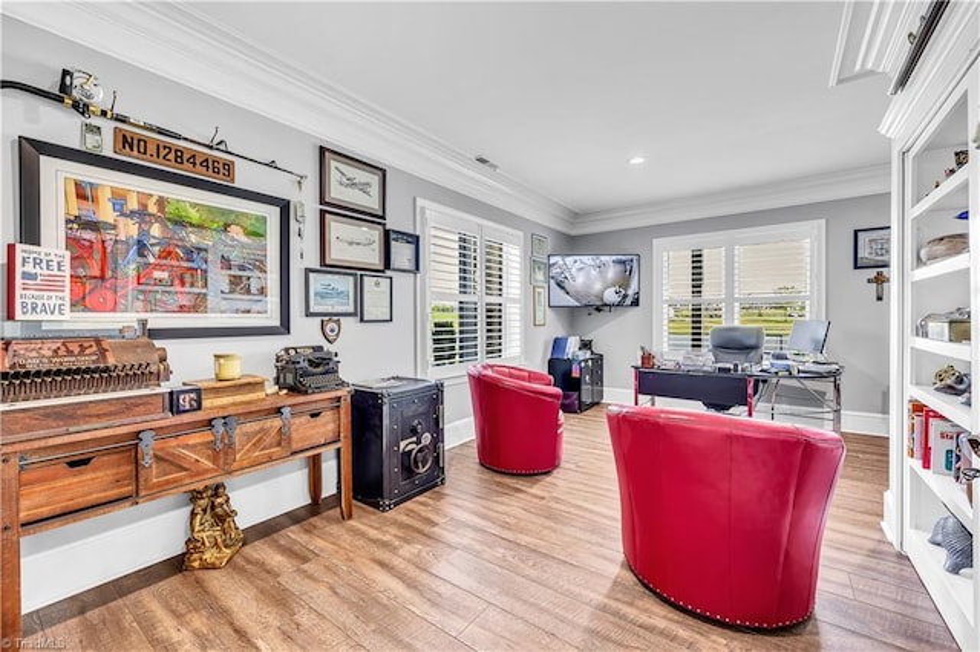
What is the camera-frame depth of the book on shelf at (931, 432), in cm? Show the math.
Opposite edges: (932, 410), (928, 469)
Real size across the line of sight ≈ 26.9 cm
Apparent size = √((932 − 928)² + (469 − 410)²) = 59 px
Focal length ≈ 450 px
Distance = focal length × real size ÷ apparent size = 450 × 26.9 ÷ 59 = 205.2 cm
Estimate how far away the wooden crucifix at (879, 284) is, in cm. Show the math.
Opposite edges: (878, 270), (878, 302)
Real size across the line of sight ≈ 31.3 cm
Apparent size = 302 − 270 = 32 px
Distance = focal length × real size ÷ apparent size = 450 × 31.3 ÷ 32 = 440.2 cm
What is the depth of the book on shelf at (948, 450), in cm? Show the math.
Opposite edges: (947, 420), (936, 474)
Real size across the line of sight ≈ 24.2 cm
Apparent size = √((947 − 936)² + (474 − 420)²) = 55 px
Distance = focal length × real size ÷ apparent size = 450 × 24.2 ÷ 55 = 198.0 cm
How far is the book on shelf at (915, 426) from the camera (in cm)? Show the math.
Opposite edges: (916, 400), (913, 459)
Real size across the line of sight ≈ 28.1 cm
Apparent size = √((916 − 913)² + (459 − 400)²) = 59 px
Distance = focal length × real size ÷ apparent size = 450 × 28.1 ÷ 59 = 214.3 cm
